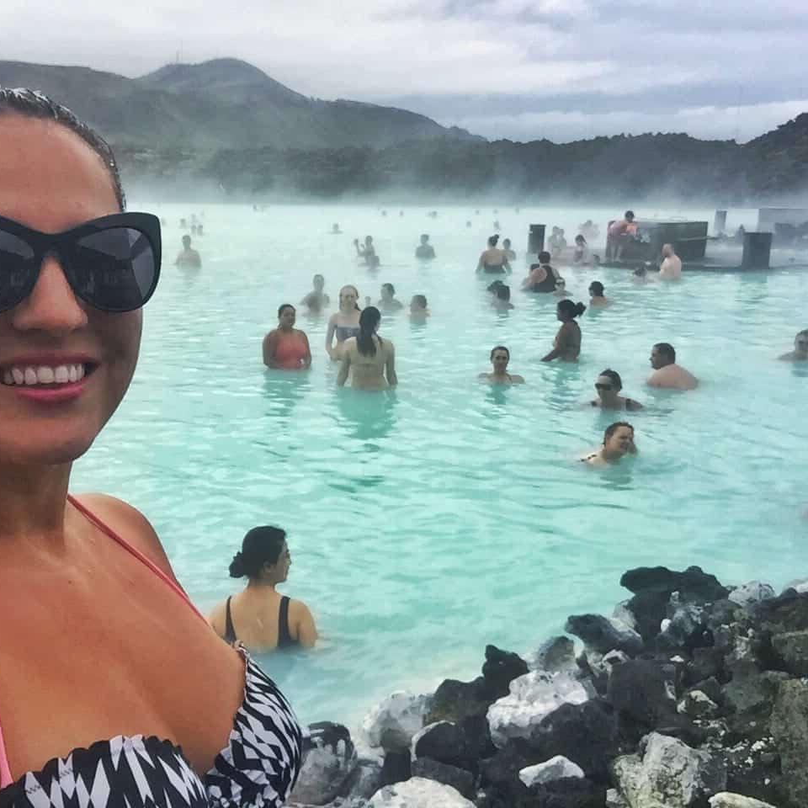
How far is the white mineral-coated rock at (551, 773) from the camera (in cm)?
332.2
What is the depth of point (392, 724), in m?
4.066
